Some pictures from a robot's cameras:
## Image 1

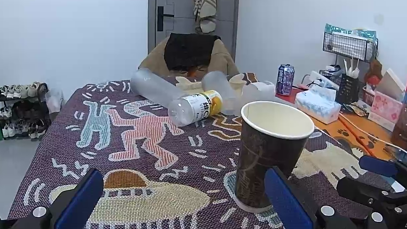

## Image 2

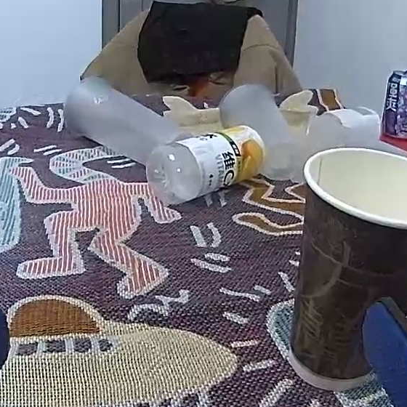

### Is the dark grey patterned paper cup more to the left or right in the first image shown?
right

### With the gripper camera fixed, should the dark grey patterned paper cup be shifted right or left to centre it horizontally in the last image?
left

